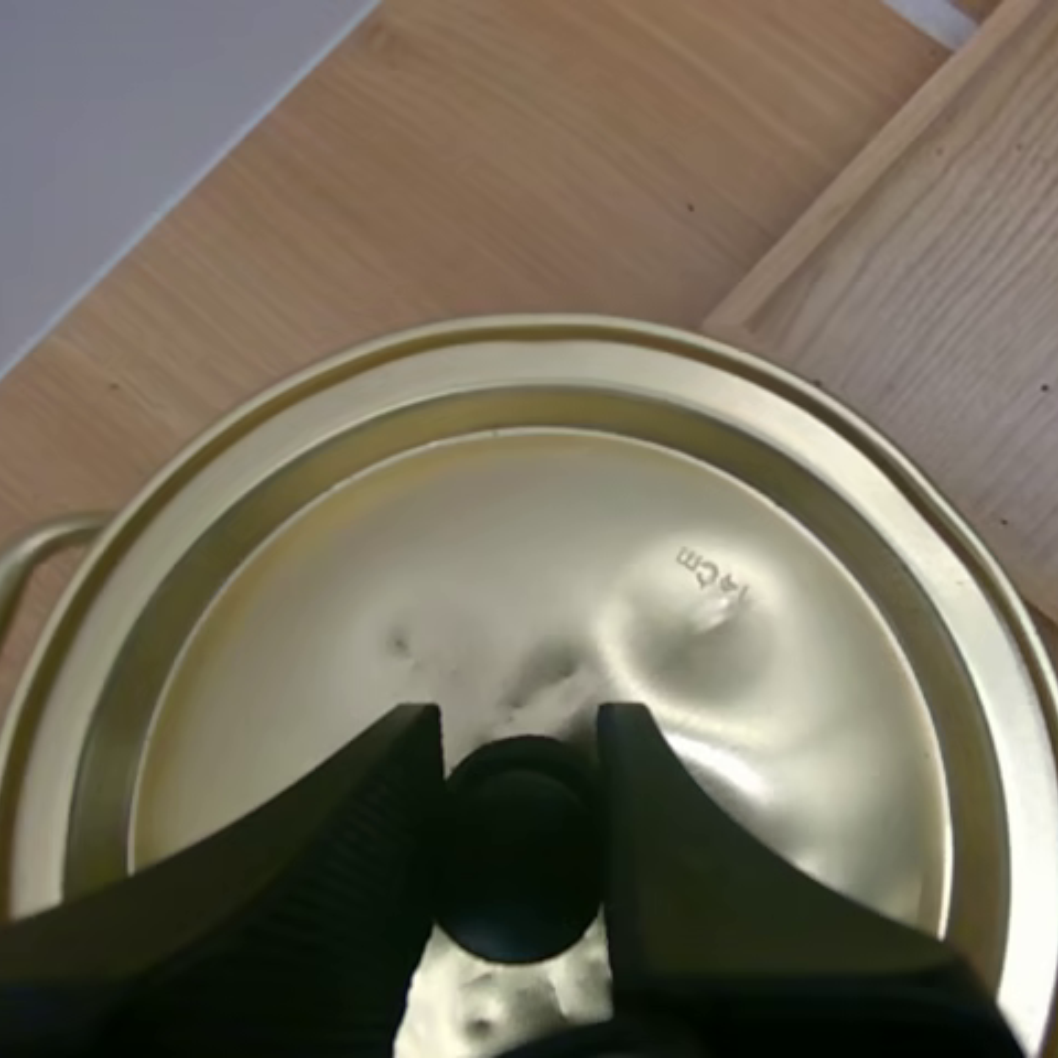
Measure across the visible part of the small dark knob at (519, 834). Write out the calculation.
Actual size ≈ 3.0 cm
Opposite edges: (514, 965), (524, 738)
Apparent size = √((524 - 514)² + (965 - 738)²) = 227 px
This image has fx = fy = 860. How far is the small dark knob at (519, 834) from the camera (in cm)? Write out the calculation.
Distance = focal length × actual size / apparent size = 860 × 3.0 / 227 = 11.4 cm
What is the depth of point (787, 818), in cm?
14.1
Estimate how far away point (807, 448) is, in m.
0.140
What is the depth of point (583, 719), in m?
0.143
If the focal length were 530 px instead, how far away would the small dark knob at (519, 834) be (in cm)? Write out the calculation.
Distance = focal length × actual size / apparent size = 530 × 3.0 / 227 = 7.0 cm
